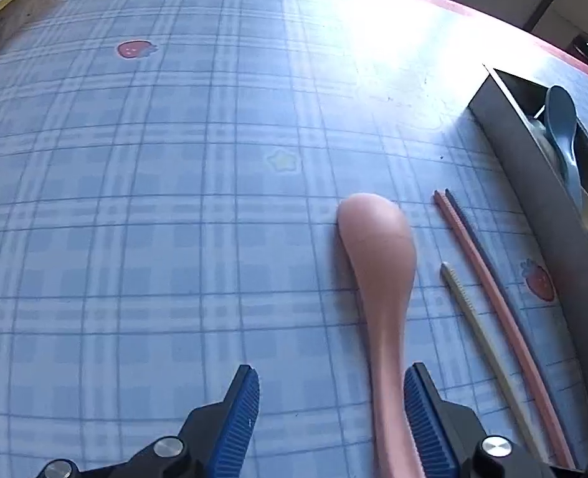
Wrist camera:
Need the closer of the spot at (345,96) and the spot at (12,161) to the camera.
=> The spot at (12,161).
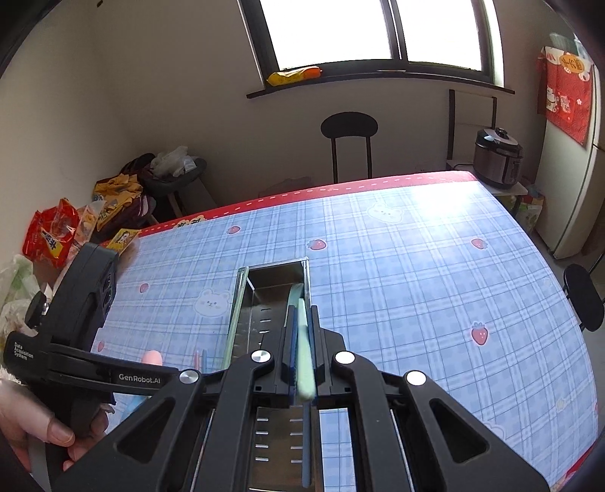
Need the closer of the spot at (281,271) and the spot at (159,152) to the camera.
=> The spot at (281,271).
